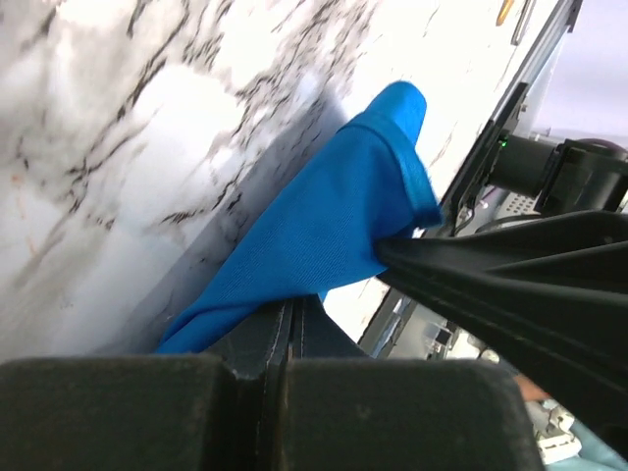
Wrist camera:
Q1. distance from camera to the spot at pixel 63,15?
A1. ~6.6 cm

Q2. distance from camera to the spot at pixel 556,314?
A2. ~9.2 cm

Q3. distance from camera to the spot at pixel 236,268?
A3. ~10.4 cm

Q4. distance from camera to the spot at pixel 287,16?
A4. ~10.9 cm

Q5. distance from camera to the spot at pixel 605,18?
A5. ~53.8 cm

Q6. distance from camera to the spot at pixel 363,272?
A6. ~12.3 cm

